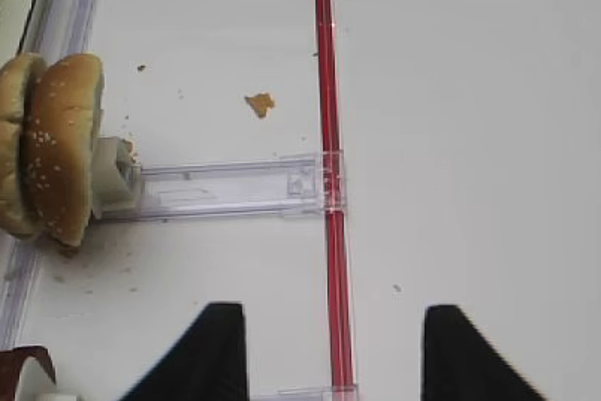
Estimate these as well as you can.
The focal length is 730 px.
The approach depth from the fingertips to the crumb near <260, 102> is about 12.9 inches.
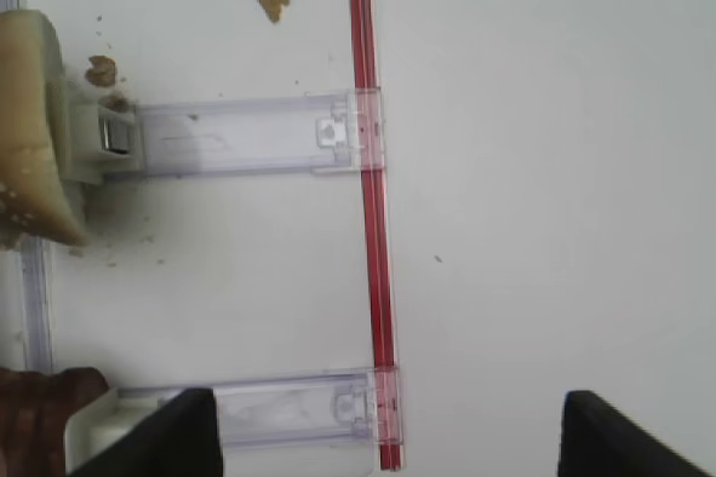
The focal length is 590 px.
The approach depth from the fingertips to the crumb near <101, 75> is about 7.7 inches.
